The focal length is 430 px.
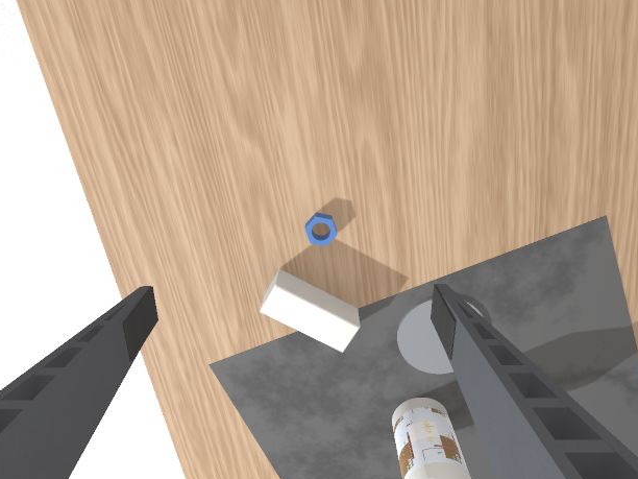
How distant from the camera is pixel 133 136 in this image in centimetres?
37.5

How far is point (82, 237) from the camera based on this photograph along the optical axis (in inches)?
43.55

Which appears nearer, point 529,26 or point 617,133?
point 529,26

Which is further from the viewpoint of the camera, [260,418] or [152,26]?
[260,418]

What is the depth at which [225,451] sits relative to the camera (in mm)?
496

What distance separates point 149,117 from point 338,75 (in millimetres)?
164

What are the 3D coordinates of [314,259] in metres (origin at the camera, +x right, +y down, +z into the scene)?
(-0.004, 0.019, 0.411)

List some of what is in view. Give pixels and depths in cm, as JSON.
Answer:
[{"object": "bottle", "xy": [428, 448], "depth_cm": 40.1}, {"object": "coaster", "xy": [423, 340], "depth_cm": 43.5}, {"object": "block", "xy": [311, 311], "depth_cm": 38.9}, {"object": "nut", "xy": [319, 238], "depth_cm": 39.5}]

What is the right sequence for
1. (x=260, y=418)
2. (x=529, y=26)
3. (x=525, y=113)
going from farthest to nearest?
(x=260, y=418) > (x=525, y=113) > (x=529, y=26)

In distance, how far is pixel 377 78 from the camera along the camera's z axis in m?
0.35

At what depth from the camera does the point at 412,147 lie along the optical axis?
374 mm

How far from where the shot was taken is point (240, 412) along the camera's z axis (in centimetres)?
47.6

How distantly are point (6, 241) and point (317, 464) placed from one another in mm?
1046

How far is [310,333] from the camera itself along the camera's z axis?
1.303ft

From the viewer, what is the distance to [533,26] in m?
0.34

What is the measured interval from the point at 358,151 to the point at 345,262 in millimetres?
104

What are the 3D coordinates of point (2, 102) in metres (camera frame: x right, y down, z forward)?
(-0.731, -0.316, 0.994)

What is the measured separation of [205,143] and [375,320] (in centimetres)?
23.3
